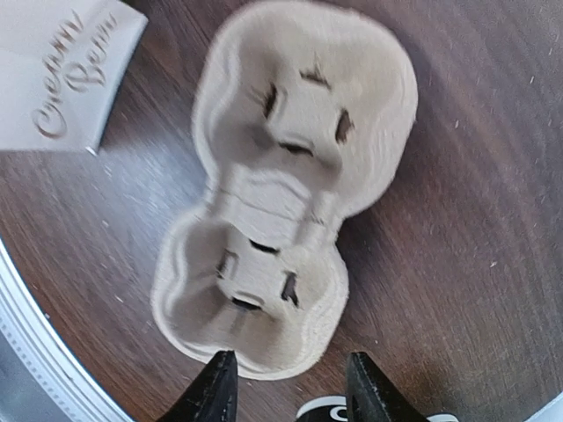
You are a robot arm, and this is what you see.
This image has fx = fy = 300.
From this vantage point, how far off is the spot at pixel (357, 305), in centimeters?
19.7 centimeters
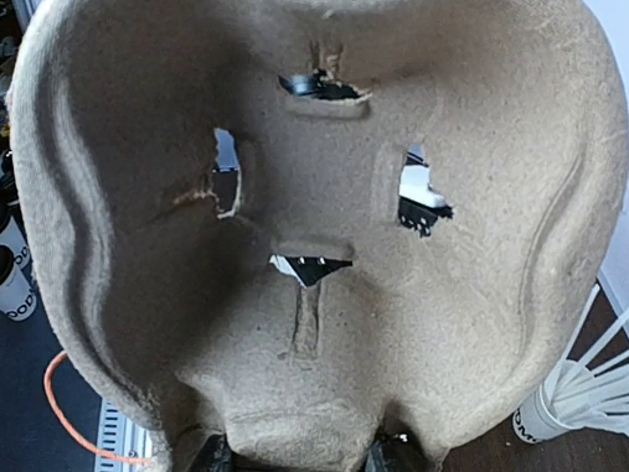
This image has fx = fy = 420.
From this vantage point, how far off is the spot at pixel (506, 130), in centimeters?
7.1 centimeters
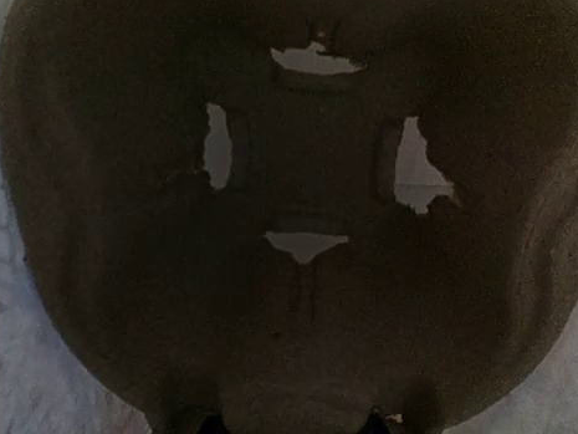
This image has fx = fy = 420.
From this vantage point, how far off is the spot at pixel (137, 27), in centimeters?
6.9 centimeters
